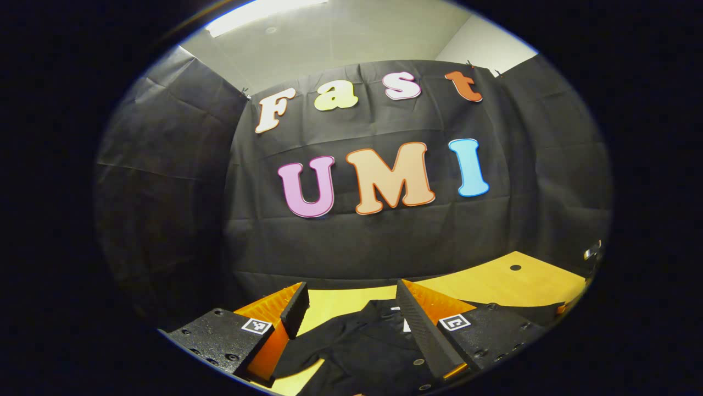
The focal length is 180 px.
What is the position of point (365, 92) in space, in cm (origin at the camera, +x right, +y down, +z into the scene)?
(6.9, -61.6, 71.6)

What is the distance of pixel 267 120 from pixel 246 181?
1.383 ft

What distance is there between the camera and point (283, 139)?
31.57 inches

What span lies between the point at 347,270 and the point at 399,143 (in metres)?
0.660

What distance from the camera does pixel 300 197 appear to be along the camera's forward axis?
2.489ft

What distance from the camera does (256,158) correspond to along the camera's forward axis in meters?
0.823

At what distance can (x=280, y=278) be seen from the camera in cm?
74.7

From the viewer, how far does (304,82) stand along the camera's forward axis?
0.800 meters

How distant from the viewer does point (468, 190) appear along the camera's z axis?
61.3cm

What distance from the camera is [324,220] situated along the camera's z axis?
0.728m

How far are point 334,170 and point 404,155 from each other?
30.3 centimetres

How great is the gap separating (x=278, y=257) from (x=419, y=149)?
85.3 centimetres

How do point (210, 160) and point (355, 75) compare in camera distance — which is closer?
point (210, 160)

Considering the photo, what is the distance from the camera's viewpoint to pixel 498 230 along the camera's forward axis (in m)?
0.559

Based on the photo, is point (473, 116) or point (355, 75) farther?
point (355, 75)

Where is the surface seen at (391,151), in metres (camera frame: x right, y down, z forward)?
(0.166, -0.228, 0.680)

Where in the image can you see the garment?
[357,352]
